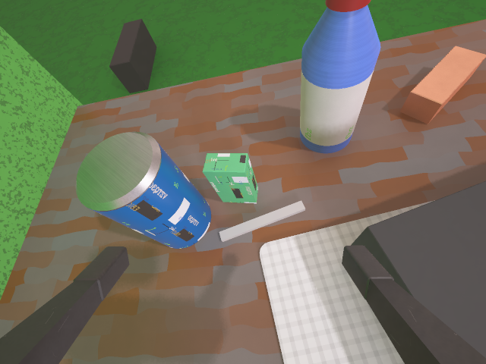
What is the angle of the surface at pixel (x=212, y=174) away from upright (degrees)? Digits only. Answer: 2
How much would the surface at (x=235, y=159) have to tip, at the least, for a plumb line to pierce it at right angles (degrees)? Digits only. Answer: 0
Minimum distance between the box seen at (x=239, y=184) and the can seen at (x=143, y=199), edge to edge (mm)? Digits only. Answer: 16
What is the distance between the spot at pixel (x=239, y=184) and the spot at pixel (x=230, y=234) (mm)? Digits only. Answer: 58
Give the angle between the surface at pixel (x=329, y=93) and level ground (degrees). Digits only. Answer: 90
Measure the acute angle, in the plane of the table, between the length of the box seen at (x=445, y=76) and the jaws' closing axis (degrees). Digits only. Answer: 43
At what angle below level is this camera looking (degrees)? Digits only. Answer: 60
